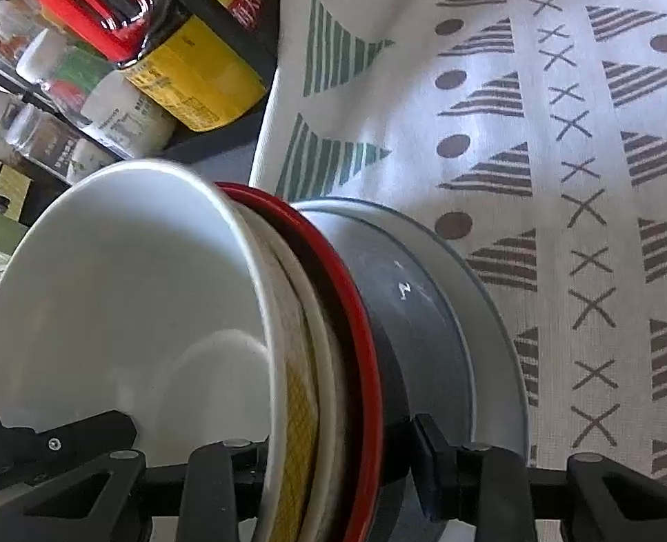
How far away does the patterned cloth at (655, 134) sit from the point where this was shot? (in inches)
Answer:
about 7.9 in
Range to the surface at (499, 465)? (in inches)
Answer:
about 3.3 in
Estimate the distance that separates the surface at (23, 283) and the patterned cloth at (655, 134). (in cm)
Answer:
about 27.3 cm
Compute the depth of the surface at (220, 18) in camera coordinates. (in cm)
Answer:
about 23.9 cm
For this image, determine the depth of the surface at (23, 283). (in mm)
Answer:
about 163 mm
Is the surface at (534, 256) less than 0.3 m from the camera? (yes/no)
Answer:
yes
